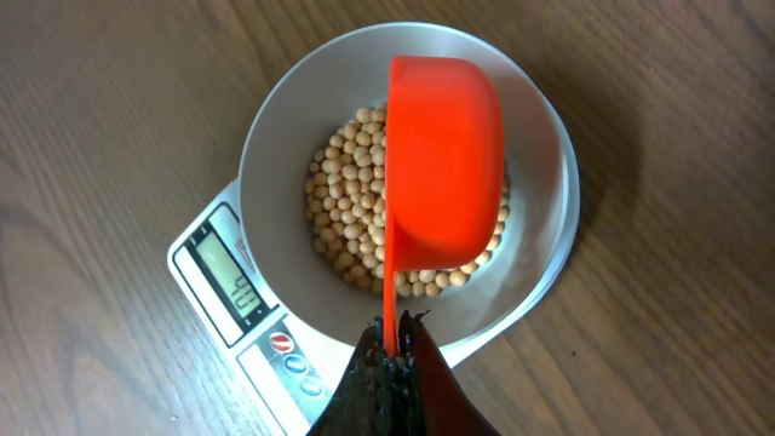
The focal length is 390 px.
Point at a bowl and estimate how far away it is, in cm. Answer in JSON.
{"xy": [273, 133], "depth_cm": 15.5}
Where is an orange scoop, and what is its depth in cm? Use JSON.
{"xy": [442, 158], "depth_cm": 9.4}
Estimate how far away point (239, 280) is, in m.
0.223
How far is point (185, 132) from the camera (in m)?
0.254
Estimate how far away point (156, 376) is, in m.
0.255
